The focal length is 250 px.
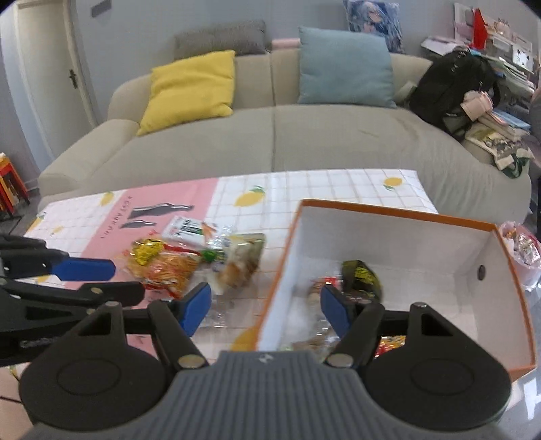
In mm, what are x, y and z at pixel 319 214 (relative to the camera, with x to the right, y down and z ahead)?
(70, -18, 331)

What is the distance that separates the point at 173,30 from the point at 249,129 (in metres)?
0.946

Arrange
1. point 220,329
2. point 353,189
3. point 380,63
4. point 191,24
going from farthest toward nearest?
point 191,24 > point 380,63 > point 353,189 > point 220,329

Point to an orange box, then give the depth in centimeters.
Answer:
(399, 212), 29.2 centimeters

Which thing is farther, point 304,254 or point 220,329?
point 304,254

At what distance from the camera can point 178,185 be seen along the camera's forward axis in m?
0.623

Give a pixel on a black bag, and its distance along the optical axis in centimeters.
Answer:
(453, 88), 67.0 centimeters

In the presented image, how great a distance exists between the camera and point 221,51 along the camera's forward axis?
40.57 inches

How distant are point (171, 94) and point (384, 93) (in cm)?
94.9

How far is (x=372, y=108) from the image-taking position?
914mm

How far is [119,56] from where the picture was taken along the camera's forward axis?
44.07 inches

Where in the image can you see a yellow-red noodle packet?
[162, 267]

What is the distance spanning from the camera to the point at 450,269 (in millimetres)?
323

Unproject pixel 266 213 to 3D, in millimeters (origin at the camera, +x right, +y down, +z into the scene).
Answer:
(-1, -29, 498)

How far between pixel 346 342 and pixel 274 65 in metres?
1.292

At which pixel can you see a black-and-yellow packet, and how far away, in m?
[360,276], 0.324 m

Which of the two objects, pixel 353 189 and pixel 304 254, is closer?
pixel 304 254

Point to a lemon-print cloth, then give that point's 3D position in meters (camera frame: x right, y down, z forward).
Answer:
[325,190], at (0.126, -0.082, 0.537)

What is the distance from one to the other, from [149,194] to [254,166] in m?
0.291

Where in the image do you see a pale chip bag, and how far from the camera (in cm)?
(240, 261), 34.1 cm

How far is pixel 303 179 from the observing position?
57.8 cm

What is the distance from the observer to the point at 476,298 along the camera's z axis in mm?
271

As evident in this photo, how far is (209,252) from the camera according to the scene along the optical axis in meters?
0.407
